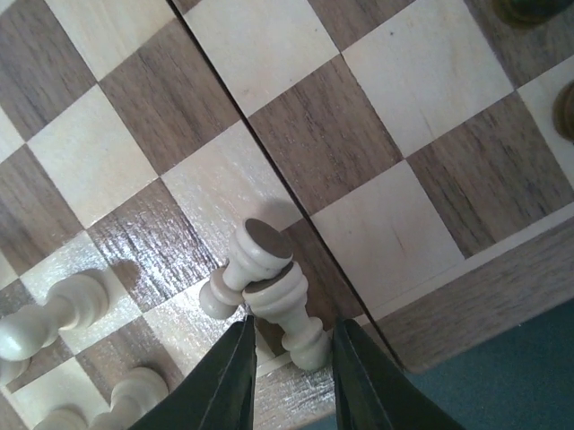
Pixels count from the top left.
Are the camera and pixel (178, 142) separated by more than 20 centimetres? no
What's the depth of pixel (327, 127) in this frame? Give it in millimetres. roughly 89 millimetres
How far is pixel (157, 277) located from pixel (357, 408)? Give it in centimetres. roughly 6.5 centimetres
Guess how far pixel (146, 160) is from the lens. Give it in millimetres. roughly 97 millimetres
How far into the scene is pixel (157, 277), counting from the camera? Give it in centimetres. roughly 10.3 centimetres
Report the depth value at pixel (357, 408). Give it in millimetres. roughly 66 millimetres
